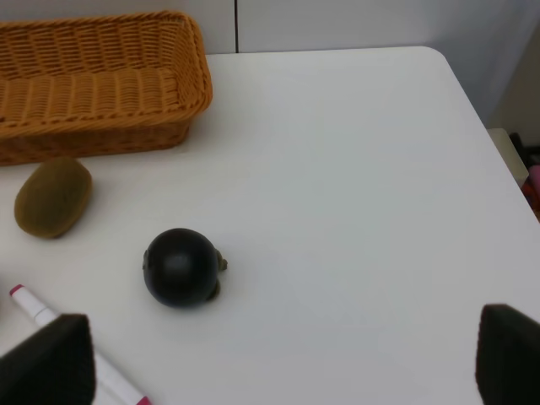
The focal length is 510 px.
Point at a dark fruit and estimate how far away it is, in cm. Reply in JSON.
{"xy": [182, 265], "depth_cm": 38.6}
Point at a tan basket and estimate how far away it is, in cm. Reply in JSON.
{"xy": [104, 84], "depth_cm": 60.3}
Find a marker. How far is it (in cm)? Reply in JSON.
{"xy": [111, 380], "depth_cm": 37.4}
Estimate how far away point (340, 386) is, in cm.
38.0
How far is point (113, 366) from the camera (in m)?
0.39
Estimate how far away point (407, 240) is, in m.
0.47
